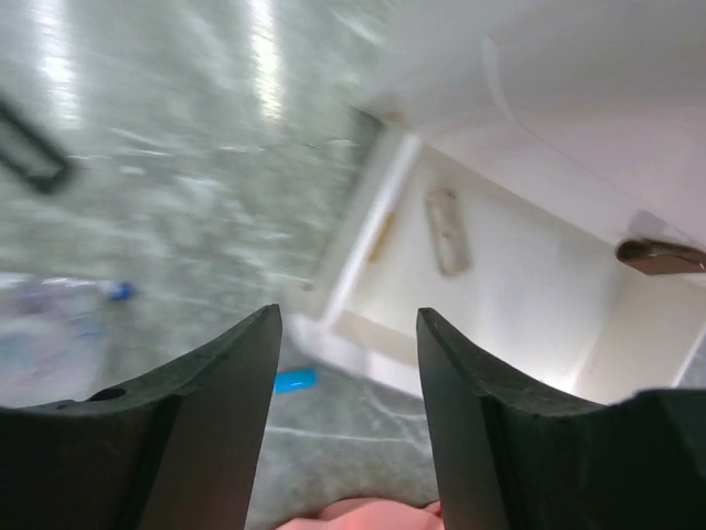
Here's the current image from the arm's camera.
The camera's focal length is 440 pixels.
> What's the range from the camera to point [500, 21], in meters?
0.115 meters.
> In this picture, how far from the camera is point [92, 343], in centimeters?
23.6 centimeters.
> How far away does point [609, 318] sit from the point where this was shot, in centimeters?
35.2 centimeters.
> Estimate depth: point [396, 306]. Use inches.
11.8 inches.
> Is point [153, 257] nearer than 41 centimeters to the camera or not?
Yes.
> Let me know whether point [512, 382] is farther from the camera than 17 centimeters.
No.
